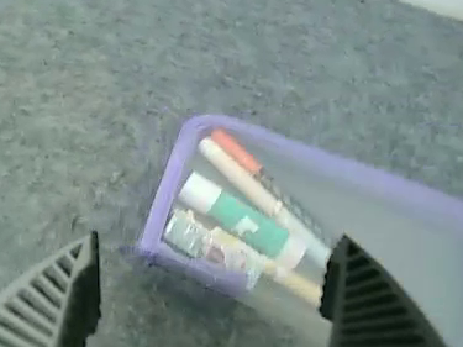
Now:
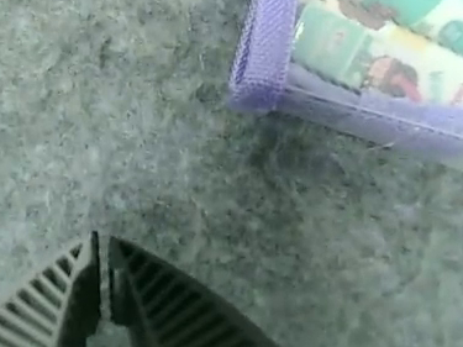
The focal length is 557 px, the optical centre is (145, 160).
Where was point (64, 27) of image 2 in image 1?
[55, 207]
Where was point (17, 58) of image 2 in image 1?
[29, 219]
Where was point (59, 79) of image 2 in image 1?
[50, 232]
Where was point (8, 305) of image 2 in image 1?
on the gripper
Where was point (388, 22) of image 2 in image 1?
[217, 227]
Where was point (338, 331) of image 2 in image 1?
out of view
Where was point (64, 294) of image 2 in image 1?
on the gripper
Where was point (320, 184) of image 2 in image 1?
[177, 304]
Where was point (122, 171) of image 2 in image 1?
hidden
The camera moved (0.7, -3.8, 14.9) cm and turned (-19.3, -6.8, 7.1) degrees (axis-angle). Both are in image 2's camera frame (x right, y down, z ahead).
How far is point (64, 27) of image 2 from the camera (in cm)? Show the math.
Match in image 1: (55, 207)
Lens distortion: small
With the camera's turn undone = (55, 207) rotated by (19.3, 6.8, -7.1) degrees = (116, 24)
Shift in x = 116 - 64 = 52 px
Pixels from centre = 116 - 145 = -29 px
Depth = (focal length * move right - pixels from centre * move ahead) / shift = (557 * 0.7 - (-29) * 14.9) / 52 = (389.9 - (-432.1)) / 52 = 822 / 52 = 15.8 cm
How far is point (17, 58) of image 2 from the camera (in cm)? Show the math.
Match in image 1: (29, 219)
Lens distortion: small
With the camera's turn undone = (29, 219) rotated by (19.3, 6.8, -7.1) degrees = (92, 40)
Shift in x = 92 - 17 = 75 px
Pixels from centre = 92 - 145 = -53 px
Depth = (focal length * move right - pixels from centre * move ahead) / shift = (557 * 0.7 - (-53) * 14.9) / 75 = (389.9 - (-789.7)) / 75 = 1179.6 / 75 = 15.7 cm
